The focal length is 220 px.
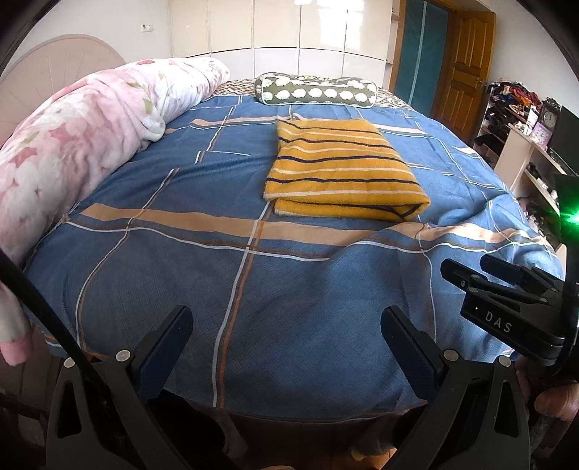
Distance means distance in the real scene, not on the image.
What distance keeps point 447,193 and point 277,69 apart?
6.650 feet

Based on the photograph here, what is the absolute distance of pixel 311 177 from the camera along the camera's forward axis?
0.891ft

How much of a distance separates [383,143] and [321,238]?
0.666 ft

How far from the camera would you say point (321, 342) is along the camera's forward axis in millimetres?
173

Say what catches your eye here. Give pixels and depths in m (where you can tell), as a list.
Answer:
- blue checked bedspread (203, 253): 0.230 m
- clock (549, 114)
- rolled pink floral blanket (79, 144)
- green bolster pillow (315, 90): 0.597 m
- wooden door (466, 72)

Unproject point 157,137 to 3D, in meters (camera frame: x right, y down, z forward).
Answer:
(-0.315, -0.257, 0.430)

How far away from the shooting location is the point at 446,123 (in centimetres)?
211.1

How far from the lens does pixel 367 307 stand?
0.194 meters

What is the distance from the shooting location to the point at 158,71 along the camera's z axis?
1.279 ft

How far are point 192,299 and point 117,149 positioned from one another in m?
0.376

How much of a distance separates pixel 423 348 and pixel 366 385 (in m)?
0.118

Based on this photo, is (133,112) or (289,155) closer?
(289,155)

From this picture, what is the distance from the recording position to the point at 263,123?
1.637 ft

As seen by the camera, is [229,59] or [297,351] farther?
[229,59]

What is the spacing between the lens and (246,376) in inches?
6.21

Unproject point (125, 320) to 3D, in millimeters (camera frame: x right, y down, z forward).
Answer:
(-158, 75, 167)

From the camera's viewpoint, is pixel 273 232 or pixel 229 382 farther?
pixel 273 232

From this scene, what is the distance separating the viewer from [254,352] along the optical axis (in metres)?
0.166
